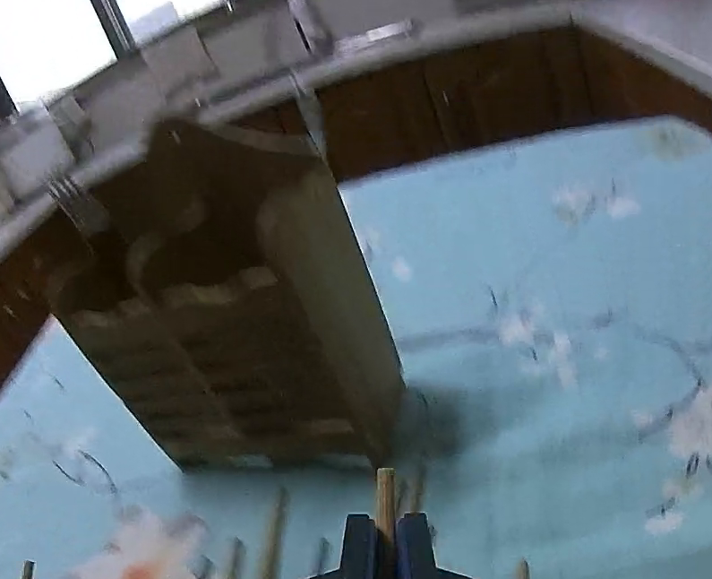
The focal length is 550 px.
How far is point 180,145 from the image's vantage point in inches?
9.57

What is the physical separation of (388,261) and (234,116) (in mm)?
969

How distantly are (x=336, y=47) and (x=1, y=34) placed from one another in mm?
1455

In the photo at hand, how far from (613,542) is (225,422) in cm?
18.5

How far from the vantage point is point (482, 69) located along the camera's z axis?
1094mm

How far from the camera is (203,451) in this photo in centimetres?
28.0

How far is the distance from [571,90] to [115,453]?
111.3 cm

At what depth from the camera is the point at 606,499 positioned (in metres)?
0.19

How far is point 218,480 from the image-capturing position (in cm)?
28.1

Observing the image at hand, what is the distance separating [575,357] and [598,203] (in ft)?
0.55

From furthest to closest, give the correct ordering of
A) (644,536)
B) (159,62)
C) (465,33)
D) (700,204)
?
(159,62) > (465,33) > (700,204) > (644,536)

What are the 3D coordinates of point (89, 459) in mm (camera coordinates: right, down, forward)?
(-189, 112, 341)

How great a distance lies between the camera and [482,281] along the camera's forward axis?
344 millimetres

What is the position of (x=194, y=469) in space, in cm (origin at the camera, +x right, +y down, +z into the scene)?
(-9.4, 10.1, 29.6)

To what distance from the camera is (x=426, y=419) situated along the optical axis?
0.867ft

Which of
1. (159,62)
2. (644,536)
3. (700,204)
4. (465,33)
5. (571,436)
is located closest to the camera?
(644,536)

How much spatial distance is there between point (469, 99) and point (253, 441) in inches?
41.00

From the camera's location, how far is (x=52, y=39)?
174.4cm

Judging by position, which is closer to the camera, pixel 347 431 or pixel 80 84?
pixel 347 431

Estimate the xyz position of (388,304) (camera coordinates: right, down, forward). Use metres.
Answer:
(0.021, 0.010, 0.361)

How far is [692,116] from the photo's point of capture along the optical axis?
514 mm

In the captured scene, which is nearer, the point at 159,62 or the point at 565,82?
the point at 565,82

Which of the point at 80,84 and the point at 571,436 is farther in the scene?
the point at 80,84
